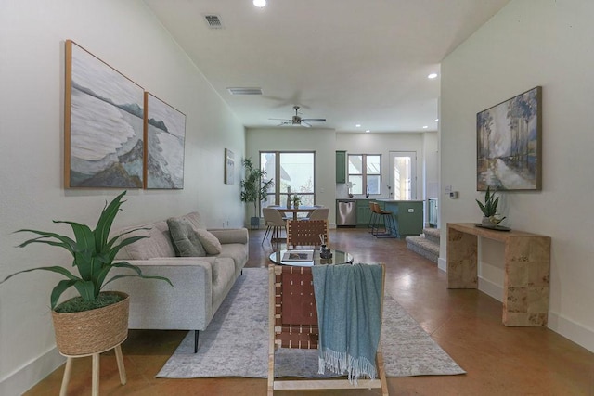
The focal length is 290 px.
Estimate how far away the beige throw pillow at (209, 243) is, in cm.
309.6
